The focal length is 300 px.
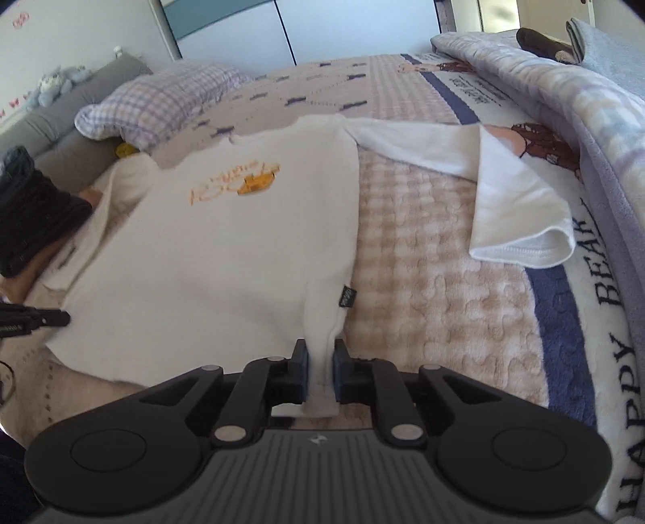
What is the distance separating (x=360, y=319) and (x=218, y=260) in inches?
5.63

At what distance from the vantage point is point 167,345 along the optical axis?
19.3 centimetres

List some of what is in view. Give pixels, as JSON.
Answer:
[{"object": "rumpled blanket", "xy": [584, 100]}]

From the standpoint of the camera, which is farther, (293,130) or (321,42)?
(321,42)

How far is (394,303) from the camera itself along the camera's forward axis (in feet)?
0.636

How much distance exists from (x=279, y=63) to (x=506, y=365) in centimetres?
193.1

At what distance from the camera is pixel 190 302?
23.5 cm

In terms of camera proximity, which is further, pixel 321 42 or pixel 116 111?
pixel 321 42

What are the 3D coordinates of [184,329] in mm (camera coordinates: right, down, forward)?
(-105, 44, 217)

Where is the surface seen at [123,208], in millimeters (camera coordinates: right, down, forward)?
(-360, -120, 464)

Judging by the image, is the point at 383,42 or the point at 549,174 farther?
the point at 383,42

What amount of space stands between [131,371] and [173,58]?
216.0 centimetres

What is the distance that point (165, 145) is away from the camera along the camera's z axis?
759 mm

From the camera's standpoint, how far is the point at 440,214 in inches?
9.43

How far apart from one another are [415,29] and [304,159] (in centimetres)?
158.7

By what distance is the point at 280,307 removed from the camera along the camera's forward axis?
187 millimetres

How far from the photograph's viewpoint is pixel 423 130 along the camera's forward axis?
34.2cm

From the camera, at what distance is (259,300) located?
8.09 inches
